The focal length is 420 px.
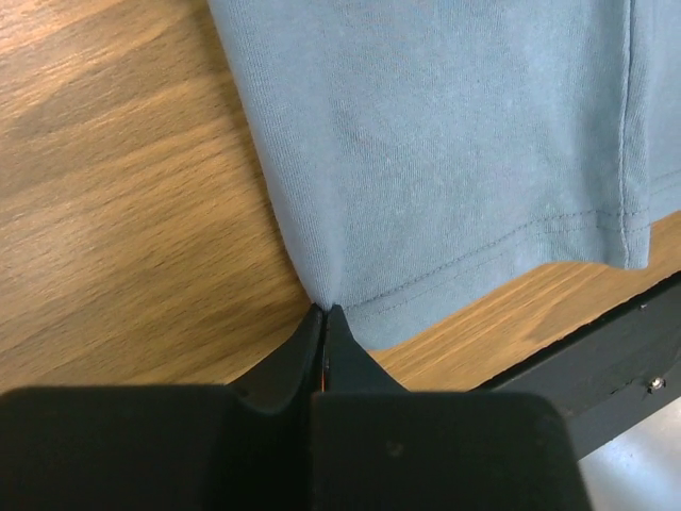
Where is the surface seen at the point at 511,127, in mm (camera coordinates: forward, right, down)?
(143, 58, -46)

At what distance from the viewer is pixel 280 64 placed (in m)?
0.105

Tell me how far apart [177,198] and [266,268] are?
0.036 metres

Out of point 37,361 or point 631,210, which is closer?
point 37,361

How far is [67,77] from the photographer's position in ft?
0.309

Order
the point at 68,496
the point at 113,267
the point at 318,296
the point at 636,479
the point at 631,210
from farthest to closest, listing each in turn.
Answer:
the point at 636,479, the point at 631,210, the point at 318,296, the point at 113,267, the point at 68,496

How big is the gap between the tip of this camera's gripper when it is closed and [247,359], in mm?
33

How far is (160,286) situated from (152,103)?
0.173 ft

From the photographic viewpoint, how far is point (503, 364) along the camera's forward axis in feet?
0.693

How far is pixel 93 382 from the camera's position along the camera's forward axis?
132 millimetres

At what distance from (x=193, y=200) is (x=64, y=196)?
0.031 meters

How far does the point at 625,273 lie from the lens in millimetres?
213

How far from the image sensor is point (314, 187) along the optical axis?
12.3 centimetres

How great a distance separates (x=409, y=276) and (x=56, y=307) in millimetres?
112

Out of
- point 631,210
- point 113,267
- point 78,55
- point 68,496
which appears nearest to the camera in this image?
point 68,496

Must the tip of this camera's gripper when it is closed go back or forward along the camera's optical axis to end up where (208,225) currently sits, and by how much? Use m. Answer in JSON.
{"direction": "back", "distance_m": 0.027}

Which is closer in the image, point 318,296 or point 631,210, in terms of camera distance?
point 318,296

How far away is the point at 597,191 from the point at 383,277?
0.094 metres

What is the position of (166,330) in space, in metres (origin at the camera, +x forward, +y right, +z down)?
(0.133, -0.057, 0.022)

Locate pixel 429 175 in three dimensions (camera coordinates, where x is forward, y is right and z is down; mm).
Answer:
(139, 29, -28)

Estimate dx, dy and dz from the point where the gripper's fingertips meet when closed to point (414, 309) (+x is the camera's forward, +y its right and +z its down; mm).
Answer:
(13, 34, 0)

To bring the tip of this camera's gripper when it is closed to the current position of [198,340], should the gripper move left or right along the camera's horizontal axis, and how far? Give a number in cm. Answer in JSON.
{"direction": "left", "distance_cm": 4.2}

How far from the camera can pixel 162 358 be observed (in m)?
0.137

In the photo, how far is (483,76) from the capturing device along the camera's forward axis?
13.1 cm

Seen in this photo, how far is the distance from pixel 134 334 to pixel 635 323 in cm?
25.8

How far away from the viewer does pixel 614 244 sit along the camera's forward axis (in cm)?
17.0

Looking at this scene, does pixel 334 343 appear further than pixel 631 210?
No
